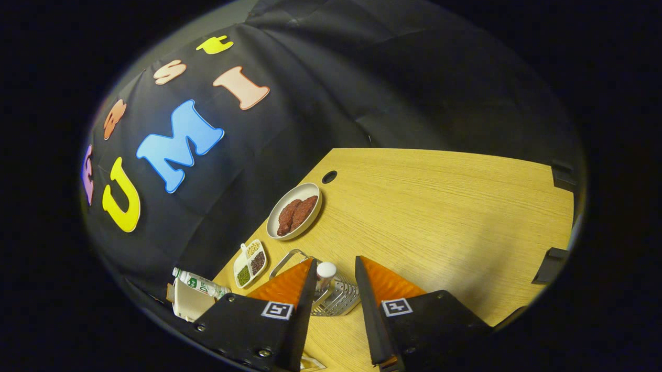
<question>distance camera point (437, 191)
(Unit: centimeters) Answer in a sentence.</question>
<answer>Relative to the camera, point (437, 191) sits at a depth of 23.9 centimeters.</answer>
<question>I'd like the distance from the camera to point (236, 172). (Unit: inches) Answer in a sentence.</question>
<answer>The distance from the camera to point (236, 172) is 24.8 inches.</answer>
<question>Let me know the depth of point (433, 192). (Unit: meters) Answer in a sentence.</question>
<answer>Point (433, 192) is at a depth of 0.245 meters.</answer>
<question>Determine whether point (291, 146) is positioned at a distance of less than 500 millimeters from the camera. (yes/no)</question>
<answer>no</answer>
